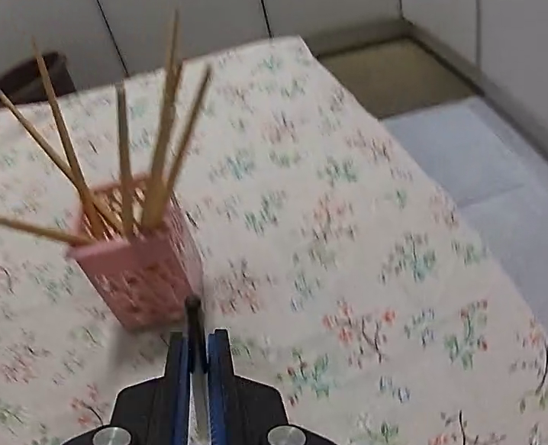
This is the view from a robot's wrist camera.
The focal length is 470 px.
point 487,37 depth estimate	0.894 m
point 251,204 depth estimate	0.444 m
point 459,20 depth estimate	0.973 m
